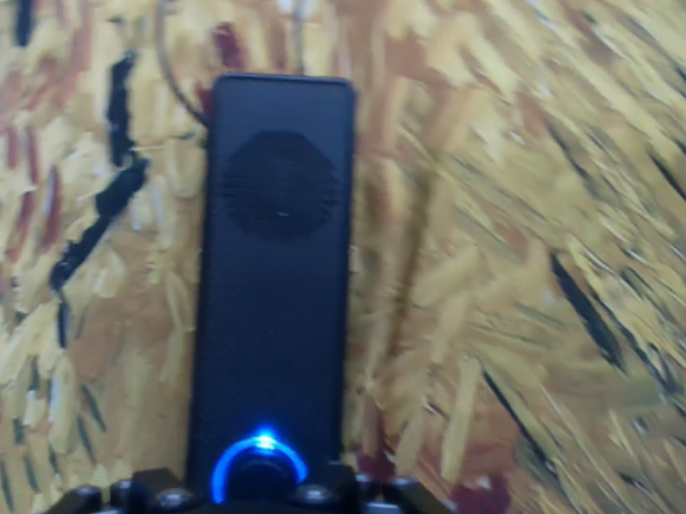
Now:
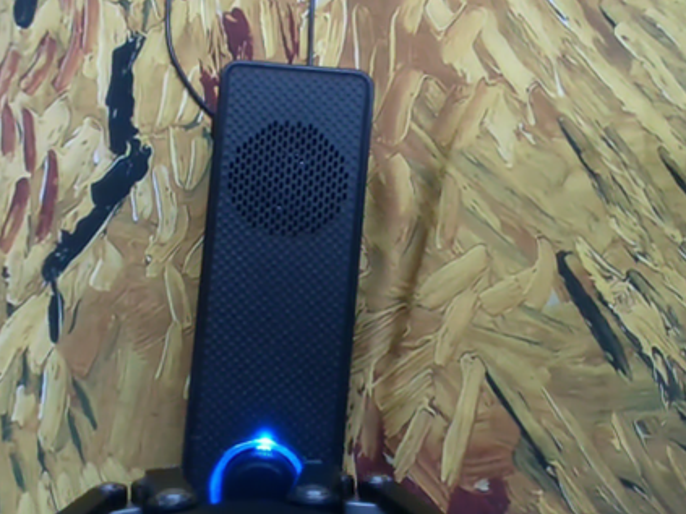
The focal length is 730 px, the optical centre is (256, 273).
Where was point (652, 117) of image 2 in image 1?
[638, 114]
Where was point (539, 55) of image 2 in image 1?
[523, 57]
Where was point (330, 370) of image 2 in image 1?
[323, 368]
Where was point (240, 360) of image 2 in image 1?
[237, 361]
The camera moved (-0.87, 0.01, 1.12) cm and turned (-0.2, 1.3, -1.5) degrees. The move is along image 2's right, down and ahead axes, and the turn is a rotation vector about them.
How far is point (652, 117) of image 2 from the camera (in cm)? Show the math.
Match in image 1: (638, 114)
Lens distortion: small
With the camera's turn undone = (638, 114) rotated by (0.2, -1.3, 1.5) degrees = (621, 123)
Parallax in x = 621 - 652 = -31 px
Pixels from centre = 621 - 256 = 365 px
Depth = (focal length × move right - pixels from centre × move ahead) / parallax = (730 × (-0.87) - 365 × 1.12) / (-31) = (-635.1 - 408.8) / (-31) = -1043.9 / (-31) = 33.7 cm
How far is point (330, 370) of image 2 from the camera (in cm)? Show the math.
Match in image 1: (323, 368)
Lens distortion: small
With the camera's turn undone = (323, 368) rotated by (0.2, -1.3, 1.5) degrees = (304, 367)
Parallax in x = 304 - 330 = -26 px
Pixels from centre = 304 - 256 = 48 px
Depth = (focal length × move right - pixels from centre × move ahead) / parallax = (730 × (-0.87) - 48 × 1.12) / (-26) = (-635.1 - 53.76) / (-26) = -688.86 / (-26) = 26.5 cm
